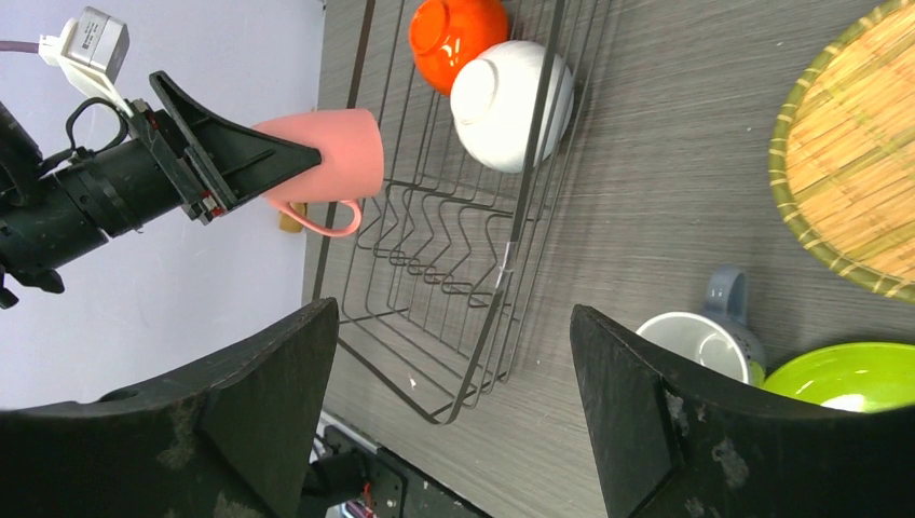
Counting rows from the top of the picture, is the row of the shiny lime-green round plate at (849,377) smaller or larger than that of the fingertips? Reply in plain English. The row number is larger for the shiny lime-green round plate at (849,377).
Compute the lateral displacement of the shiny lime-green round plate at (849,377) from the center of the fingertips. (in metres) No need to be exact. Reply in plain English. The arm's lateral step to align the jaws with the shiny lime-green round plate at (849,377) is 0.23 m to the right.
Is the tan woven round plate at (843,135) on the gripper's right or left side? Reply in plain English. To reach the tan woven round plate at (843,135), the hand has to go right.
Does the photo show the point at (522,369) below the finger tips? Yes.
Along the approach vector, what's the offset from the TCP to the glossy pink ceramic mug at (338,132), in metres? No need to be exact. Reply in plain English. Along the tool axis, the glossy pink ceramic mug at (338,132) sits beyond the tool tip by 0.25 m.
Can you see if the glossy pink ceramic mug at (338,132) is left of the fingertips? Yes
